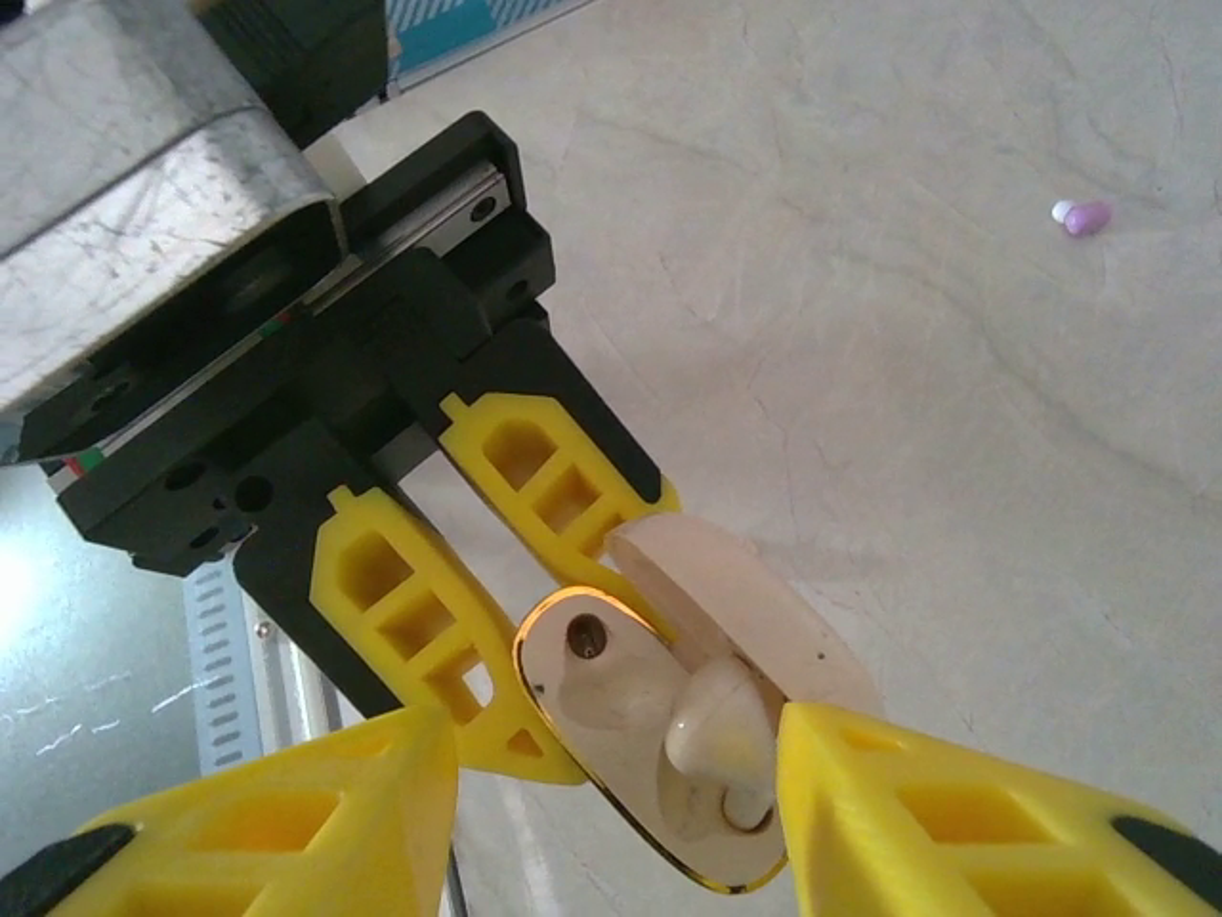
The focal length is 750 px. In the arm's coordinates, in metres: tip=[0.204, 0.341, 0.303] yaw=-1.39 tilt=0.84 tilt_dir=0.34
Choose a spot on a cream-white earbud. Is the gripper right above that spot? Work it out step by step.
Cream-white earbud: at (718, 736)
Spot straight below the gripper: (640, 745)
Error right in the picture ~ 0.012 m
Error up in the picture ~ 0.001 m
Picture right, in the arm's axes = (cos(yaw), sin(yaw)) = (cos(-1.39), sin(-1.39)) = (0.180, -0.984)
Picture up, in the arm's axes = (-sin(yaw), cos(yaw)) = (0.984, 0.180)
Move = error right * picture right + error up * picture up = 0.012 * (0.180, -0.984) + 0.001 * (0.984, 0.180) = (0.003, -0.012) m
Goal = tip + move = (0.204, 0.341) + (0.003, -0.012) = (0.207, 0.329) m
Length of the move = sqrt(0.003**2 + (-0.012)**2) = 0.012 m
Lined up (within 0.02 m)? 0.012 < 0.02, so yes
